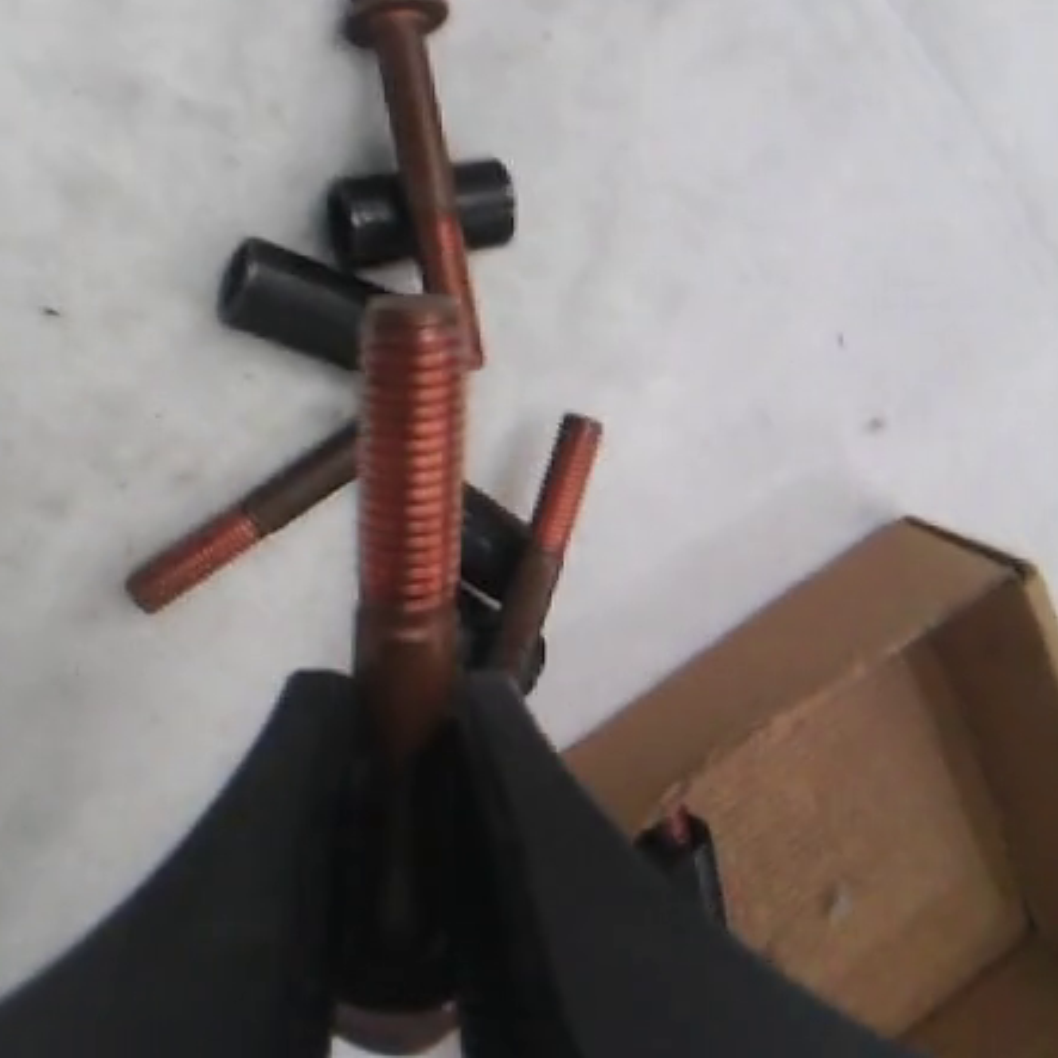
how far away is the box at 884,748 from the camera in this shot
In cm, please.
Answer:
31.6 cm
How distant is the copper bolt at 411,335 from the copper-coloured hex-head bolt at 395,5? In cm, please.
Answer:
13.6 cm
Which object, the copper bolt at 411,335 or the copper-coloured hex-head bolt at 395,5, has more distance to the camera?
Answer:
the copper-coloured hex-head bolt
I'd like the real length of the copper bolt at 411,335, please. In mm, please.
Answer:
42 mm
